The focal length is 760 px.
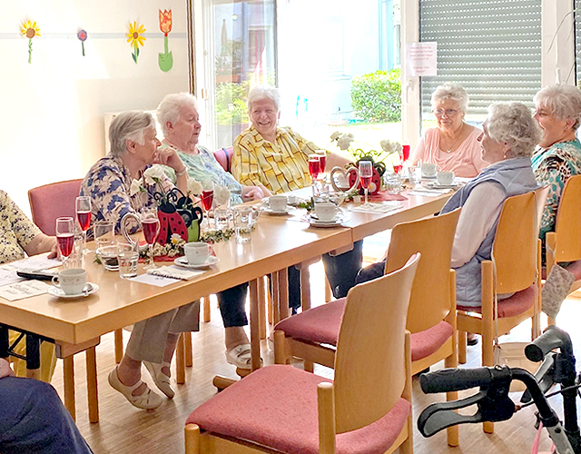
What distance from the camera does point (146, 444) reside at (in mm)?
2729

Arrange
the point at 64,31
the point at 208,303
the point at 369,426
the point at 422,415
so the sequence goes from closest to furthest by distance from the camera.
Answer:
the point at 422,415 < the point at 369,426 < the point at 208,303 < the point at 64,31

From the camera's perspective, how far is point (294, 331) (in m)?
2.47

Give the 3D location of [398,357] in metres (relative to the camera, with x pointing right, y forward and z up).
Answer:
(0.27, 1.87, -0.32)

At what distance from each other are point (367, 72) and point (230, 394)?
3874 mm

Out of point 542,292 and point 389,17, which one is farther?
point 389,17

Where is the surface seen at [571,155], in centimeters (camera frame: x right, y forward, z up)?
(126, 340, 32)

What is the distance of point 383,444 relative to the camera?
1781mm

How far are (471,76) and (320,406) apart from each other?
367cm

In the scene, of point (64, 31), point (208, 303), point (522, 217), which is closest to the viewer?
point (522, 217)

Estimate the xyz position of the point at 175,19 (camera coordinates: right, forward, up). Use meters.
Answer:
(-0.84, 5.55, 1.52)

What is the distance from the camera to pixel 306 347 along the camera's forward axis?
246 centimetres

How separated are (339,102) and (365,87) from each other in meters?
0.25

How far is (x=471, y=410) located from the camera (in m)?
2.96

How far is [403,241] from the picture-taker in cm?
225

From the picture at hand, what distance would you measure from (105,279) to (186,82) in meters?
3.73

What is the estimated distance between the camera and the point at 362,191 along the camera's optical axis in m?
3.41

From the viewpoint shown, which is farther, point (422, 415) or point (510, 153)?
point (510, 153)

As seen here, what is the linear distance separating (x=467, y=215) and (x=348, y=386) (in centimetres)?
131

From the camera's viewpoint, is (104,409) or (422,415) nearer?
(422,415)

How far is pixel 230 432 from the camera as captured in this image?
72.1 inches

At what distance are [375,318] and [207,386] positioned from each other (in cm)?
170

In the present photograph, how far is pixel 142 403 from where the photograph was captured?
9.71 ft
